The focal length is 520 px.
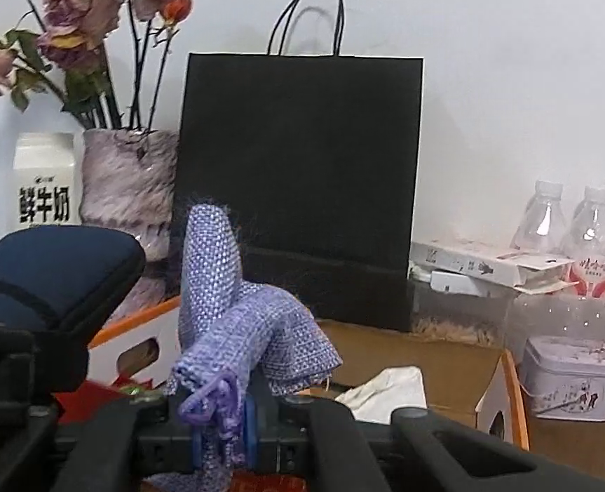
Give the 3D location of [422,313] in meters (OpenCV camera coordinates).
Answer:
(0.123, 0.068, 0.521)

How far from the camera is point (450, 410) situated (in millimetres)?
468

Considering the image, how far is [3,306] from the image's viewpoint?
0.471 feet

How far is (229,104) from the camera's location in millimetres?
517

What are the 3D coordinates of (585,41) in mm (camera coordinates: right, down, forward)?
(345, -238, 520)

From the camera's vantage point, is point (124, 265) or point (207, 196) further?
point (207, 196)

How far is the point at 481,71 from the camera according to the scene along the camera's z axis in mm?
557

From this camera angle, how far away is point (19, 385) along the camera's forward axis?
8.6 cm

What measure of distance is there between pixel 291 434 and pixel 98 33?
0.47m

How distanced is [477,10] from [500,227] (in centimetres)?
25.4

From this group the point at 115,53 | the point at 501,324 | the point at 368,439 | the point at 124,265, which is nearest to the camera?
the point at 368,439

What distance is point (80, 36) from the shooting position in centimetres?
44.2

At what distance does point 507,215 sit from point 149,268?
16.40 inches

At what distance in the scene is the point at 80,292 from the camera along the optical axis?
0.17 meters

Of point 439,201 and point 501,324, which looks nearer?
point 501,324

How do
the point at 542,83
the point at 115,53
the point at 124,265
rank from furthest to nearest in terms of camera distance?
the point at 115,53
the point at 542,83
the point at 124,265

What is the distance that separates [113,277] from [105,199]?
0.39 meters

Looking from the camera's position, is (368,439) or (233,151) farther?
(233,151)

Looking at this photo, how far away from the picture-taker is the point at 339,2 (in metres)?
0.54

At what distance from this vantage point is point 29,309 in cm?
14.6

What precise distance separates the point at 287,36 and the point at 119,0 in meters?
0.22

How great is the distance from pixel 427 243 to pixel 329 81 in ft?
0.62

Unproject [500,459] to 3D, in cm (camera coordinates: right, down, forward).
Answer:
(3.3, 3.4, 7.5)
